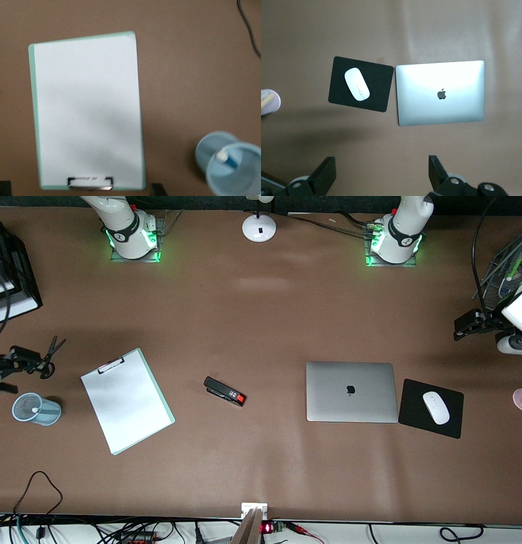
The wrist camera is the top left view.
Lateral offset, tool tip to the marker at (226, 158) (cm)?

right by 18.7 cm

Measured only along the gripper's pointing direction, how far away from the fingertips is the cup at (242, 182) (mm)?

approximately 202 mm

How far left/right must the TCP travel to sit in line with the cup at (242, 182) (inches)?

right by 9.7 in

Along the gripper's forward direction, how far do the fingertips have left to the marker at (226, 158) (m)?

approximately 0.152 m

